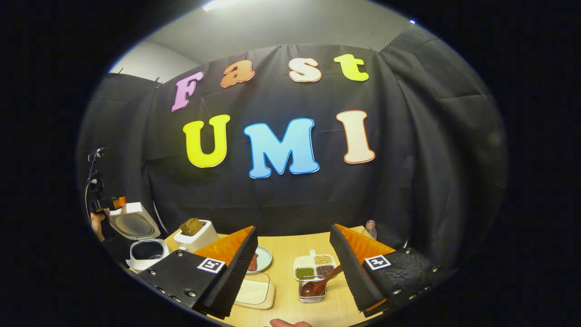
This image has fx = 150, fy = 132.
what is distance of the small plate near x=263, y=259 to the camera
(in millimetres) Use a full sentence.
Answer: The small plate near x=263, y=259 has a depth from the camera of 487 millimeters.
i need the depth for the wooden table near x=290, y=245
(in millimetres) Use a full sentence.
Answer: Along the camera's viewing axis, the wooden table near x=290, y=245 is 593 millimeters out.
Camera-to-spot at x=399, y=147 range? (in millimetres) Use a full sentence.
Answer: From where the picture was taken, the spot at x=399, y=147 is about 644 millimeters away.
In three-dimensional space, how far apart are the small plate near x=263, y=259 and the wooden table near x=290, y=245? (in millimetres) Use a full sentence.
Answer: The estimated distance from the wooden table near x=290, y=245 to the small plate near x=263, y=259 is 158 millimeters.
How far is the spot at x=246, y=195 from me, looking through this camera? (in millimetres) Use a full sentence.
Answer: Seen from the camera, the spot at x=246, y=195 lies at a depth of 720 millimeters.
Tell me if the spot at x=349, y=155 is nearer to the camera than 400 millimeters. Reply YES or NO.
Answer: NO.
What is the Euclidean distance between the spot at x=391, y=206 and the spot at x=250, y=154? (in millimetres) Use a full sentence.
Answer: The actual distance between the spot at x=391, y=206 and the spot at x=250, y=154 is close to 832 millimeters.
In this picture, how far from the camera is the spot at x=197, y=201? (in millimetres) Use a full sentence.
Answer: From the lens, the spot at x=197, y=201 is about 711 millimeters away.
